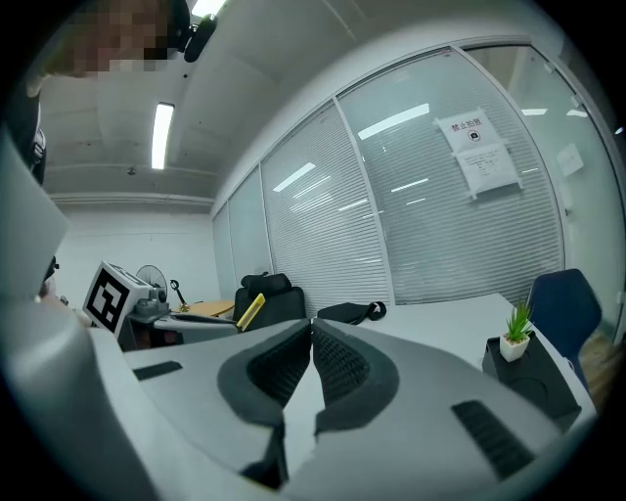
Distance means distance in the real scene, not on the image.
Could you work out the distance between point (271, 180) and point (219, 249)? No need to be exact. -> roughly 181 centimetres
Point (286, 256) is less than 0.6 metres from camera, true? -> no
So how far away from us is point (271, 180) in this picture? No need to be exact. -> roughly 141 centimetres
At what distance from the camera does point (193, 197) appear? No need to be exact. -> roughly 231 centimetres
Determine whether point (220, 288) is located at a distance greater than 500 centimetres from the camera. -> no
